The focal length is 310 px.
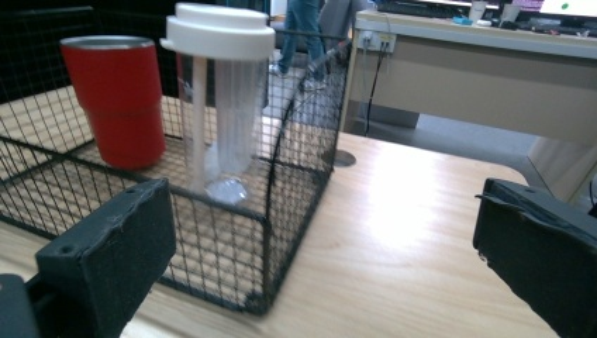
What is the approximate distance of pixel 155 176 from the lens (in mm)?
361

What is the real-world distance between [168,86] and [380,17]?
1.034m

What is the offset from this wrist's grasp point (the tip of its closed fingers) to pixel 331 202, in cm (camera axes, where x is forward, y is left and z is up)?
(23.3, -2.9, -3.1)

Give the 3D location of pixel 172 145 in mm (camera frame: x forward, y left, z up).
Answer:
(427, 175, 32)

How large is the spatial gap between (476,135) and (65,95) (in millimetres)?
2341

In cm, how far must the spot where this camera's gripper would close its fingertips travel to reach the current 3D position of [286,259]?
16.4

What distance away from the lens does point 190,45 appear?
219 mm

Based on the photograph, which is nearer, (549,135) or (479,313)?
(479,313)

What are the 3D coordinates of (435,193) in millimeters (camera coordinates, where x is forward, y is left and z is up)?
(374, -169, -31)

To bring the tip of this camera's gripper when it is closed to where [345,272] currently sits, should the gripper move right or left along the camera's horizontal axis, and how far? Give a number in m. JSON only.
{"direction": "right", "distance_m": 0.032}

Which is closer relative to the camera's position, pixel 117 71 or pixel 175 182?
pixel 117 71

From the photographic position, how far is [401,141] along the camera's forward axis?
201.9cm

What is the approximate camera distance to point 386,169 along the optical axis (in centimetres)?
41.6

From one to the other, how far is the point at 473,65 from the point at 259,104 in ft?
4.783

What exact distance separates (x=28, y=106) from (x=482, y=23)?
1725 millimetres

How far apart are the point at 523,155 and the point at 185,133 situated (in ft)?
7.539

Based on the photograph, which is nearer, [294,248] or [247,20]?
[247,20]

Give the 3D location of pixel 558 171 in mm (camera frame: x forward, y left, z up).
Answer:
(1609, -1380, -13)

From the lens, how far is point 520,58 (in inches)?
51.96

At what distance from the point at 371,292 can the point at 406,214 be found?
11.6cm

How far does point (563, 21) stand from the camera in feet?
4.855

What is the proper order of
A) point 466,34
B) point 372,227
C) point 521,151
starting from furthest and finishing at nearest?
point 521,151 > point 466,34 > point 372,227

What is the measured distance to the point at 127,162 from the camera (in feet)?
1.125

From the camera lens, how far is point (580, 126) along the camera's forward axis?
137.7cm

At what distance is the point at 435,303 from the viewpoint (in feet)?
0.803

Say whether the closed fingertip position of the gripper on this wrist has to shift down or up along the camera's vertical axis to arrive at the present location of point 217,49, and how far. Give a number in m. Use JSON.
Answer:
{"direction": "up", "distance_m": 0.091}

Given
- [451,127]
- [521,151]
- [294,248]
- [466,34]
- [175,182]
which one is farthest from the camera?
[451,127]
